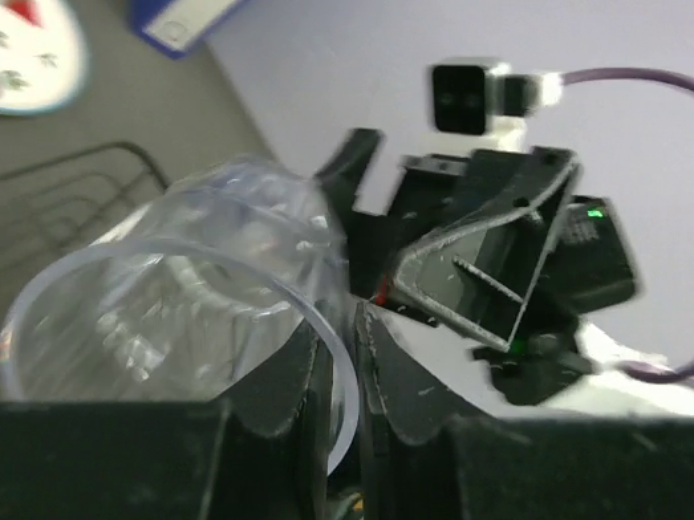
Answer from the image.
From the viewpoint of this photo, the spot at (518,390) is 37.0 centimetres away.
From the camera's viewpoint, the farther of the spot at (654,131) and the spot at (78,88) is the spot at (654,131).
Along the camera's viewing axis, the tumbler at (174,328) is 18.4 centimetres out.
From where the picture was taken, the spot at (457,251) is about 21.4 centimetres away.
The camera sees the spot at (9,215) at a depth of 40.0 centimetres.
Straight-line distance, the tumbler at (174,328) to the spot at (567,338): 29.4 centimetres.
